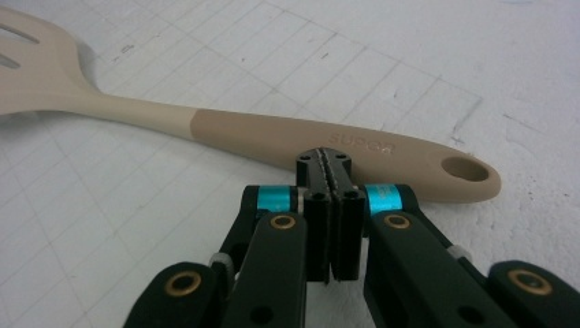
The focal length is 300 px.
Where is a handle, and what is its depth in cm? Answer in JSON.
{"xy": [447, 176], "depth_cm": 8.7}
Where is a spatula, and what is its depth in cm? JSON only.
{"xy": [45, 85], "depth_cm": 15.8}
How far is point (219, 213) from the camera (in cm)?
12.0
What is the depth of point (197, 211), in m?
0.12
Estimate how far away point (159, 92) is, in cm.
16.1
